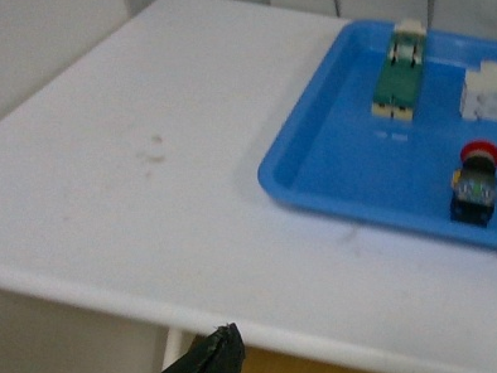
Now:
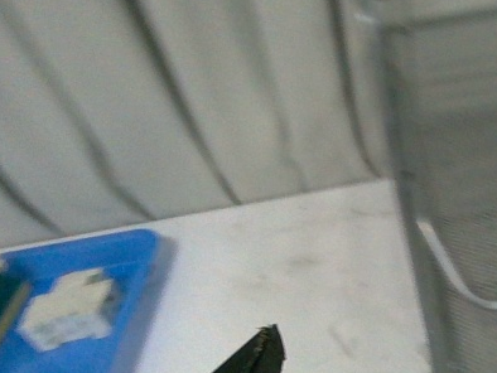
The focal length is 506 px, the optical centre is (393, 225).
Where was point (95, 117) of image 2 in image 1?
out of view
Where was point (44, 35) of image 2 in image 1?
out of view
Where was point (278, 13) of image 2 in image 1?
out of view
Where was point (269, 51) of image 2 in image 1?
out of view
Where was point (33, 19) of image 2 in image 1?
out of view
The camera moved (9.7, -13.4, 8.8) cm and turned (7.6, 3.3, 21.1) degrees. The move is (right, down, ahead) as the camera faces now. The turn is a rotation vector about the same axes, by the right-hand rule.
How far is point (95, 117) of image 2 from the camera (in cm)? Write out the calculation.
Match in image 1: out of view, so can't triangulate
Depth ≈ 49.5 cm
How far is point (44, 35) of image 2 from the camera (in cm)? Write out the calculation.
Match in image 1: out of view, so can't triangulate
Depth ≈ 43.6 cm
